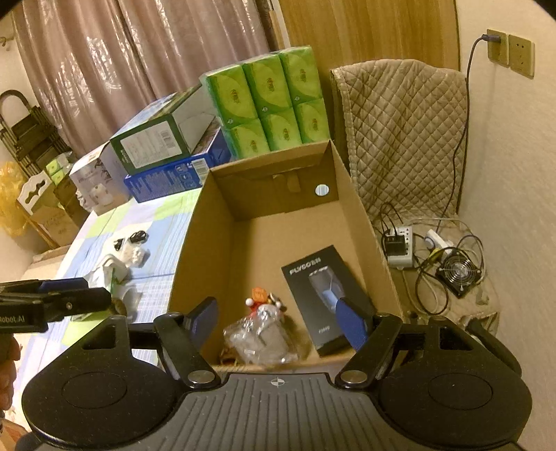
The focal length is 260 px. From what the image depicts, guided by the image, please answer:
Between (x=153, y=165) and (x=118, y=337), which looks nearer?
(x=118, y=337)

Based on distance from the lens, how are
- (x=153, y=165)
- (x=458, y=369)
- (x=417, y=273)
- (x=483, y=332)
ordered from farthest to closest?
(x=417, y=273) > (x=153, y=165) > (x=483, y=332) > (x=458, y=369)

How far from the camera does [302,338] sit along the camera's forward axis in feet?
1.074

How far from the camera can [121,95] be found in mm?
1309

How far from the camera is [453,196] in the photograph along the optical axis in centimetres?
73.9

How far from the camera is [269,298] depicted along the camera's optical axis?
0.359m

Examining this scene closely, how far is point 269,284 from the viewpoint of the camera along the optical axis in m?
0.399

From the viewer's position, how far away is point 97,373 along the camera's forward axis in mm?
49

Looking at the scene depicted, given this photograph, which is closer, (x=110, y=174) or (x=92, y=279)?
(x=92, y=279)

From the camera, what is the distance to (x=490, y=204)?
57.6 centimetres

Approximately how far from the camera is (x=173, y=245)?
52.5 centimetres

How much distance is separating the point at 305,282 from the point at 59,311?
0.276 metres

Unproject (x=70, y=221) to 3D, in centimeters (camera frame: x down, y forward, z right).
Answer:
(-10.8, 110.3, -113.9)

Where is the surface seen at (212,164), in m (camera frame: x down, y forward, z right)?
(-0.185, 0.600, -0.156)

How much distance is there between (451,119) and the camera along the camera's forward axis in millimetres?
576

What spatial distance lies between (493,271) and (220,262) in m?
0.771

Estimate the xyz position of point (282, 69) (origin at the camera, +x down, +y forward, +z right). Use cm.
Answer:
(-37.7, 48.3, 1.1)

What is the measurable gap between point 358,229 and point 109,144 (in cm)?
76.8

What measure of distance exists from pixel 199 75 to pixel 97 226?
3.732 ft

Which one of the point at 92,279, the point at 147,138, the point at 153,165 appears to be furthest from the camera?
the point at 153,165

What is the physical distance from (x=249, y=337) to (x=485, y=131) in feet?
2.580

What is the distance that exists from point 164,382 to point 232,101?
1.863 feet

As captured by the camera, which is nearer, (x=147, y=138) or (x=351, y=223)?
(x=351, y=223)
